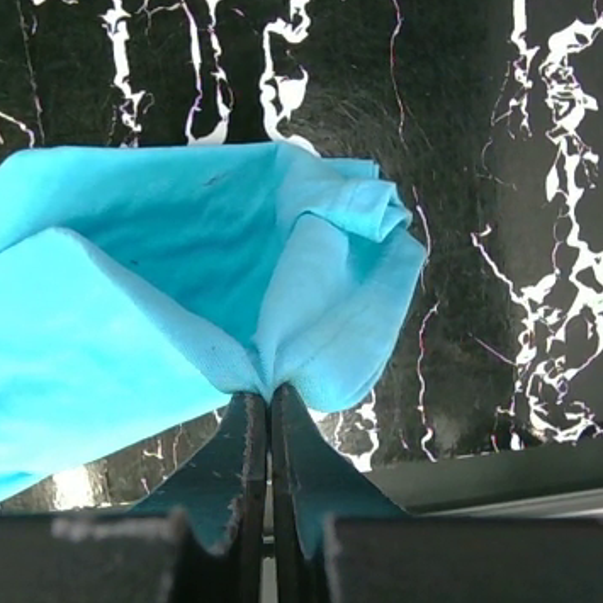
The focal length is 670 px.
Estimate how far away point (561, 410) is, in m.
0.36
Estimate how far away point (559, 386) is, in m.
0.36
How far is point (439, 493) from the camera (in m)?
0.37
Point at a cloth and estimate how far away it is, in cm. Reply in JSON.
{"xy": [109, 291], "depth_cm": 31.2}
